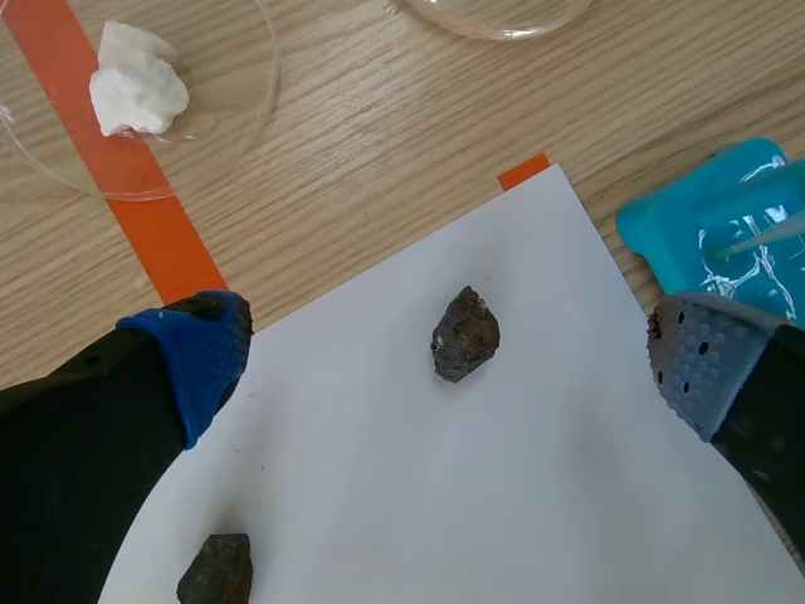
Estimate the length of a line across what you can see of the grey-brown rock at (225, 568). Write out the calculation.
True span ≈ 1.9 cm
Edges: (188, 568), (252, 568)
Span in pixels = 252 - 188 = 64 px
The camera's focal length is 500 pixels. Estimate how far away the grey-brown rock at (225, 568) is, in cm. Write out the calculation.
Depth = focal length * true span / span in pixels = 500 * 1.9 / 64 = 14.8 cm
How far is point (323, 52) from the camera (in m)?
0.168
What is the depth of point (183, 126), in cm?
16.1
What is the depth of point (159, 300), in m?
0.157
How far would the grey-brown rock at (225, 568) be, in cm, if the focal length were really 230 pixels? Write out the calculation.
Depth = focal length * true span / span in pixels = 230 * 1.9 / 64 = 6.8 cm
